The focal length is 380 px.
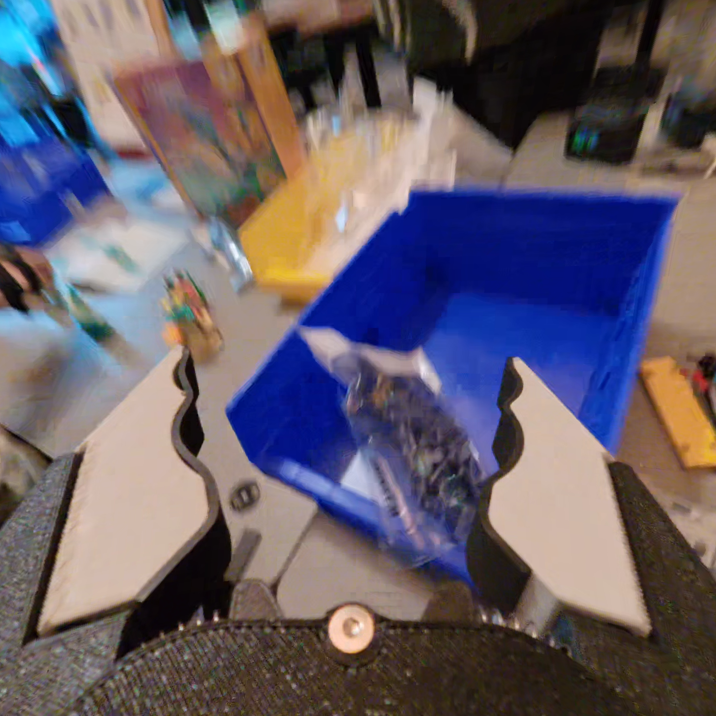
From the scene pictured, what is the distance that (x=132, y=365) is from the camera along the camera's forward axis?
552 mm

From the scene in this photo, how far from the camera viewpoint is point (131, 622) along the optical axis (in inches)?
2.11

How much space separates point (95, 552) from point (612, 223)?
371 mm

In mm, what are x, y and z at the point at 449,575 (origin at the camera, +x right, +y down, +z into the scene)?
(64, 153, 256)

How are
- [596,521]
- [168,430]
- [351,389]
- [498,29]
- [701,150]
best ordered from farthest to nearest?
[498,29] → [701,150] → [351,389] → [168,430] → [596,521]

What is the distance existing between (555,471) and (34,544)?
10.0 centimetres

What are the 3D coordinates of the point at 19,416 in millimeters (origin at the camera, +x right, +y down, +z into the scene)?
(-481, 87, 542)

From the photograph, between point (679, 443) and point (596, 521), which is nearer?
point (596, 521)

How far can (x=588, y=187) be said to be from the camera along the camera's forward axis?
0.485 metres

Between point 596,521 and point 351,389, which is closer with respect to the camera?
point 596,521

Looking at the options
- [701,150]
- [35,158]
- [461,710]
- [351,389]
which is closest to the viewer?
[461,710]

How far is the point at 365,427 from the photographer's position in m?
0.234

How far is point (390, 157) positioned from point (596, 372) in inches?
13.40

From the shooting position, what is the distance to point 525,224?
0.346 meters

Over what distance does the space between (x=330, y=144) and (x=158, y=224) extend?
51.4 cm

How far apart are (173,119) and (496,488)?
0.736 metres

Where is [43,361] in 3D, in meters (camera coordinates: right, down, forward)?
(-0.505, 0.010, 0.620)

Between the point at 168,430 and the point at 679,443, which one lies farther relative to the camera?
the point at 679,443

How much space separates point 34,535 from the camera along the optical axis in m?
0.066

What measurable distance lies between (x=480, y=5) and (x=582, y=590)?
77.7 centimetres

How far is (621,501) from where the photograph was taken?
73 millimetres

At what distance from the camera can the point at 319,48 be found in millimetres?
2292

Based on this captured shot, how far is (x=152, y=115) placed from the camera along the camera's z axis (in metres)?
0.639
